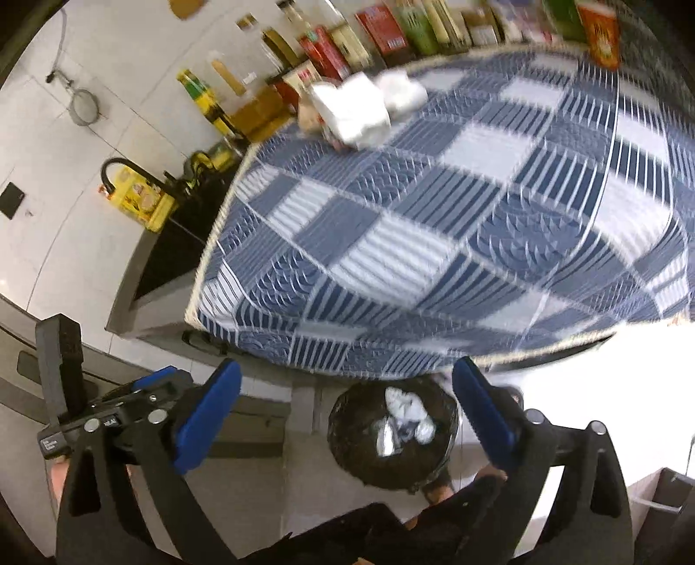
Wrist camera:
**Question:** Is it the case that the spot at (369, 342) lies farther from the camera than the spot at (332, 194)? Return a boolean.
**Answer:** true

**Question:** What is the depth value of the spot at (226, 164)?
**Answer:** 0.552 meters

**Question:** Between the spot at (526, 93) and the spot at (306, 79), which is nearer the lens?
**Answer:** the spot at (526, 93)

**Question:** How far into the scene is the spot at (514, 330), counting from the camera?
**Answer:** 0.241 meters

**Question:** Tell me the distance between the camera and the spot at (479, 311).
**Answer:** 0.208 meters

